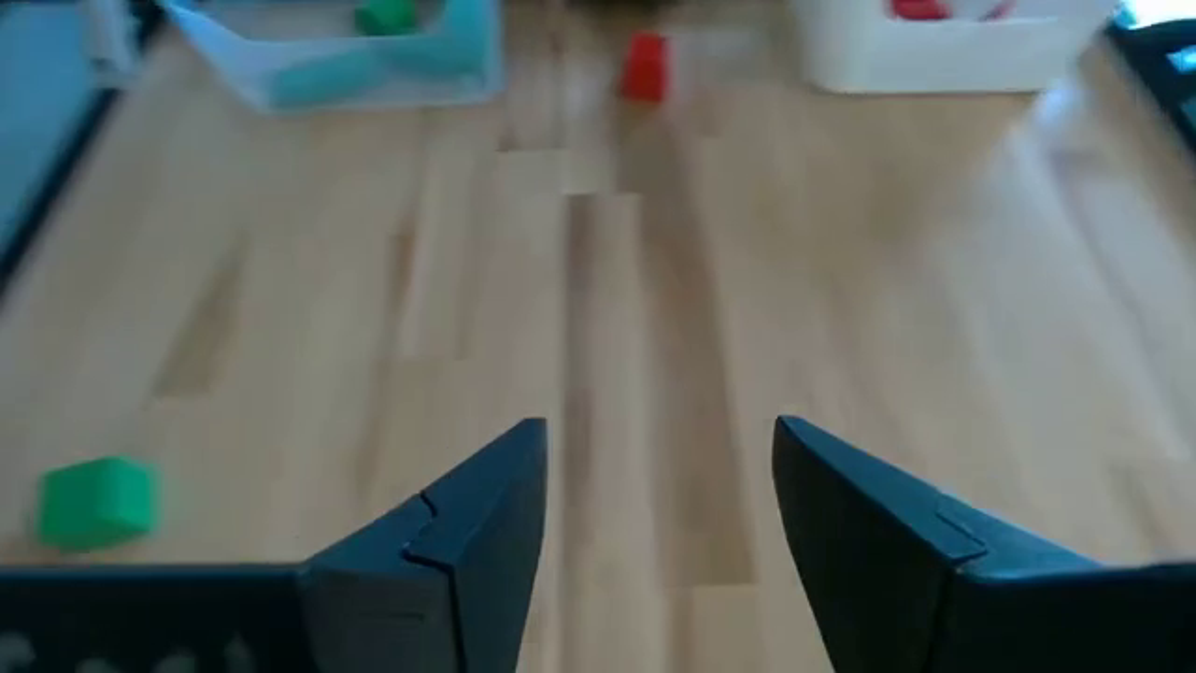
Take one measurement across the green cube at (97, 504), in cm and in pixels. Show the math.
True span ≈ 3.7 cm
Edge pixels: (90, 462), (104, 545)
Apparent span = √((104 - 90)² + (545 - 462)²) = 84 px
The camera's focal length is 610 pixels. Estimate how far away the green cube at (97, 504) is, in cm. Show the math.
Distance = focal length · true span / apparent span = 610 · 3.7 / 84 = 26.9 cm
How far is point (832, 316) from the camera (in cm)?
33.6
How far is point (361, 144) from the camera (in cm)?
40.1
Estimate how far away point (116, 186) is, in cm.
38.2
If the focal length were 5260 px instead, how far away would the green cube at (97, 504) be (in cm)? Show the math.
Distance = focal length · true span / apparent span = 5260 · 3.7 / 84 = 231.7 cm
